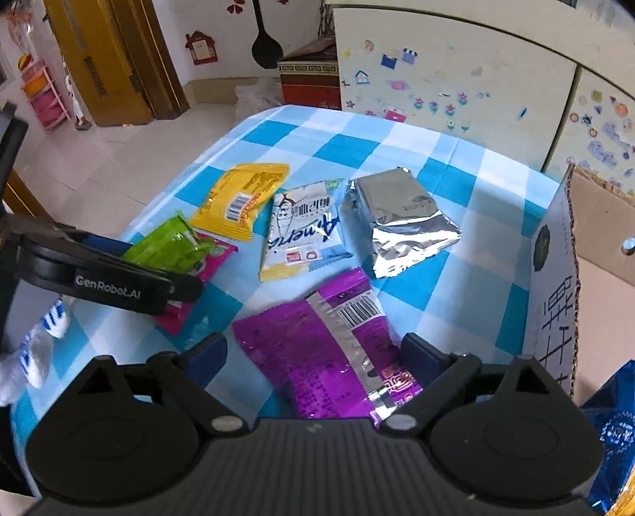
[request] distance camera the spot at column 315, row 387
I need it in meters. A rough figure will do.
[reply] Depth: 0.14 meters.
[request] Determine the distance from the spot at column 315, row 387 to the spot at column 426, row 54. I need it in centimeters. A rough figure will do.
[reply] Looks like 32 centimeters.
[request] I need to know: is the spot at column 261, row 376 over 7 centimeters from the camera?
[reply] Yes
